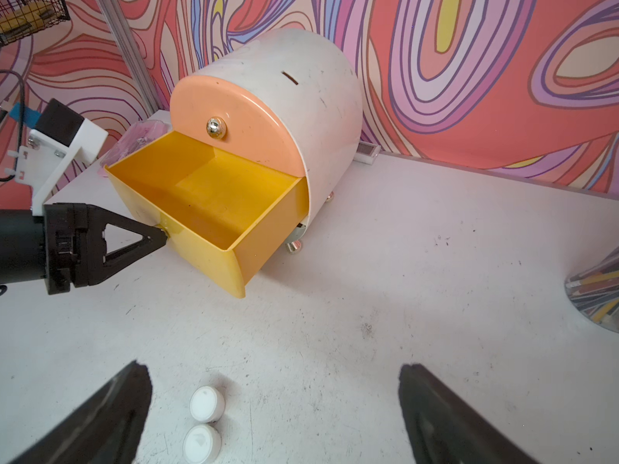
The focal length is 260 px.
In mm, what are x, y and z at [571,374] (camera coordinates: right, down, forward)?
(306, 157, 348)

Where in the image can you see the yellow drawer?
(201,257)

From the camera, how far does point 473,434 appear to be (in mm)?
74

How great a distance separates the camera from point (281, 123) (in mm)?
269

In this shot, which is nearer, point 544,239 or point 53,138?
point 53,138

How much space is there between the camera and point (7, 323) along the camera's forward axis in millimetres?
370

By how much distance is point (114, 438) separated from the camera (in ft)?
0.214

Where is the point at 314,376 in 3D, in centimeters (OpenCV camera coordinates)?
(0.4, 17.3, 33.7)

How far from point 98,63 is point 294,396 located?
834 millimetres

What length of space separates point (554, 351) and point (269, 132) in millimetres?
429

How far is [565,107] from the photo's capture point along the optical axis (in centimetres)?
47.7

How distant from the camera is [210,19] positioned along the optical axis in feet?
1.838

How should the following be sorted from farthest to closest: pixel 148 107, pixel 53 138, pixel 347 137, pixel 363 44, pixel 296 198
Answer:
1. pixel 148 107
2. pixel 363 44
3. pixel 347 137
4. pixel 296 198
5. pixel 53 138

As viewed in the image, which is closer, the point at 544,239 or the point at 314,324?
the point at 314,324

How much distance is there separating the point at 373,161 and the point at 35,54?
2.471 feet

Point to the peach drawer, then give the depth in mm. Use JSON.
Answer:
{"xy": [241, 120], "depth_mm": 282}

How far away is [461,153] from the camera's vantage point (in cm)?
57.5

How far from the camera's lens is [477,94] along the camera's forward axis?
50.1cm

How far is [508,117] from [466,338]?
38.1cm
